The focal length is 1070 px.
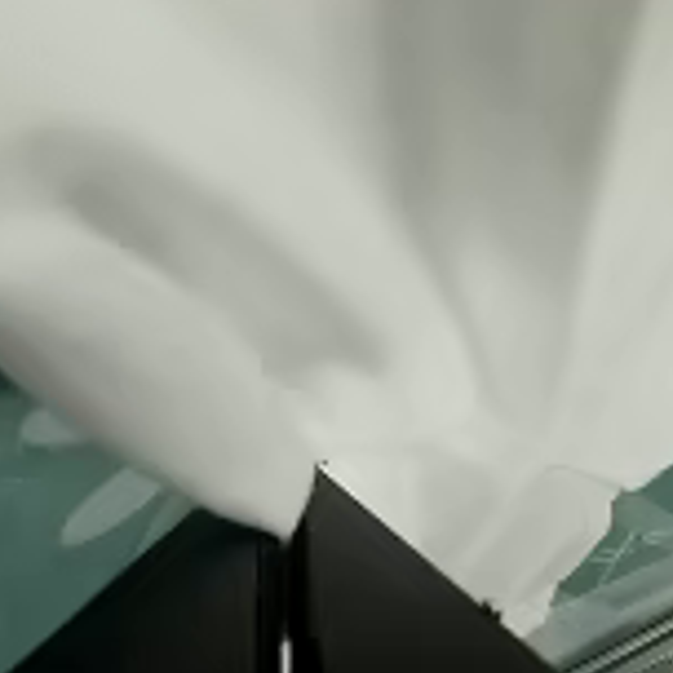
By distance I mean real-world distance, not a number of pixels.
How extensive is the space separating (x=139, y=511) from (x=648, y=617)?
0.345 metres

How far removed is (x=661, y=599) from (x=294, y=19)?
15.31 inches

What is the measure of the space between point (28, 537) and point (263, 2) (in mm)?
95

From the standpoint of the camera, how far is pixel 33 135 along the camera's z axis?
135 millimetres

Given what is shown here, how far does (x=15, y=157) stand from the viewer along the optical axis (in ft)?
0.444

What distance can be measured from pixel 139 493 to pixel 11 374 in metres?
0.044

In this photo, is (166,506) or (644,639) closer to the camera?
(166,506)

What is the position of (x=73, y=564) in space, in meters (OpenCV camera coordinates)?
(-0.047, 0.041, 0.188)

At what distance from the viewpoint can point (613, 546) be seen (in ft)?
1.247

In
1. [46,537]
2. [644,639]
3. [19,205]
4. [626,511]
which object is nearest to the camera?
[19,205]

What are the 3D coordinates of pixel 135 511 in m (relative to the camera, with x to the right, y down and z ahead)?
(-0.036, 0.032, 0.191)

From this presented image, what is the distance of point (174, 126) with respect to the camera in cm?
14.9

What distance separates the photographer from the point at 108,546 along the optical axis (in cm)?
19.1

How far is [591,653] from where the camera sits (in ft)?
1.465

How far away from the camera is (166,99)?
0.145m

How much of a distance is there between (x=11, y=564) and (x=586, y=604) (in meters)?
0.276

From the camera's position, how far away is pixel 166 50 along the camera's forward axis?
5.55 inches

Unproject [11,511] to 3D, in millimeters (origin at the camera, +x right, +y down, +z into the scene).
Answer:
(-52, 28, 170)

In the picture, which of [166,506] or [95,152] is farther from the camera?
[166,506]

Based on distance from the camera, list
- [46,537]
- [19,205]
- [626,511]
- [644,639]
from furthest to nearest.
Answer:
1. [644,639]
2. [626,511]
3. [46,537]
4. [19,205]

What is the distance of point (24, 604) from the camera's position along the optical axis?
0.186 metres
